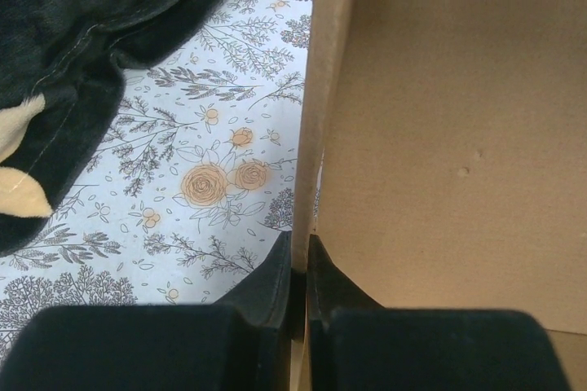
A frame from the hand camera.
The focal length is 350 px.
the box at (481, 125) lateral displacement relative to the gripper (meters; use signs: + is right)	+0.08
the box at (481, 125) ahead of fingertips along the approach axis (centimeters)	5
